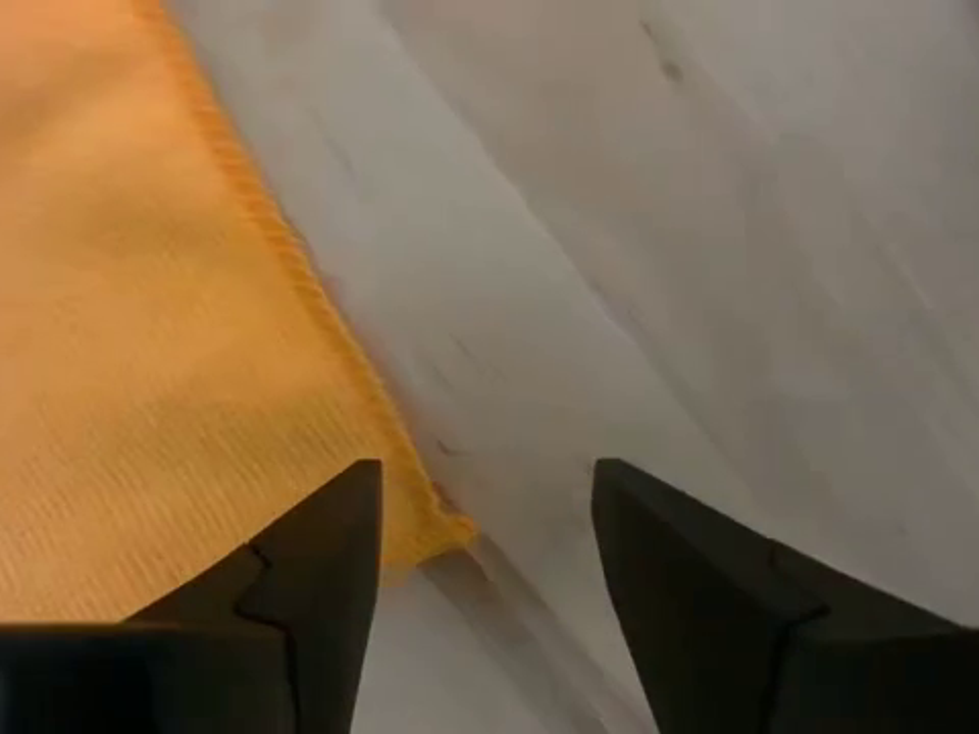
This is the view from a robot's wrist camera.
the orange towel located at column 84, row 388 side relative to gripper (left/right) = left
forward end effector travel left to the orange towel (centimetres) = 1.4
